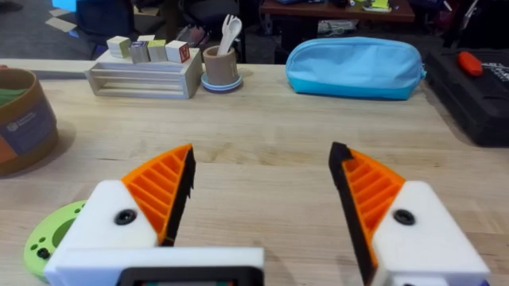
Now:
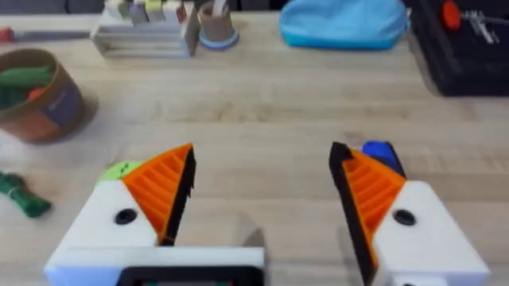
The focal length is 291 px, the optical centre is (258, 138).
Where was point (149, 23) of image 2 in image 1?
[150, 62]
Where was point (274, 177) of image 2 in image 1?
[279, 230]
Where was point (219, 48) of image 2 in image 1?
[222, 91]
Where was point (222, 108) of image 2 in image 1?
[218, 148]
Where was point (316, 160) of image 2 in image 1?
[333, 211]
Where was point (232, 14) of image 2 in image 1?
[237, 63]
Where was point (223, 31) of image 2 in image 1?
[227, 74]
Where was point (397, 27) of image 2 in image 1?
[412, 76]
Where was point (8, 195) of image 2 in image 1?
out of view
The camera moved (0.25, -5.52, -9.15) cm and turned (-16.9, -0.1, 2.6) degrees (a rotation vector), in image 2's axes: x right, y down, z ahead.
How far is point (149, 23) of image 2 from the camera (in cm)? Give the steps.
In image 1: (150, 62)
Lens distortion: small
With the camera's turn undone = (150, 62) rotated by (16.9, 0.1, -2.6) degrees = (130, -34)
Disparity in y = -34 − 23 = -57 px
Pixels from centre = -34 − 138 = -172 px
Depth = (focal length × move down − pixels from centre × move ahead) / disparity = (291 × (-5.52) − (-172) × (-9.15)) / (-57) = (-1606.32 − 1573.8) / (-57) = -3180.12 / (-57) = 55.8 cm
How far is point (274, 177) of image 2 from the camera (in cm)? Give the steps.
In image 1: (279, 230)
Lens distortion: small
With the camera's turn undone = (279, 230) rotated by (16.9, 0.1, -2.6) degrees = (281, 140)
Disparity in y = 140 − 177 = -37 px
Pixels from centre = 140 − 138 = 2 px
Depth = (focal length × move down − pixels from centre × move ahead) / disparity = (291 × (-5.52) − 2 × (-9.15)) / (-37) = (-1606.32 − (-18.3)) / (-37) = -1588.02 / (-37) = 42.9 cm
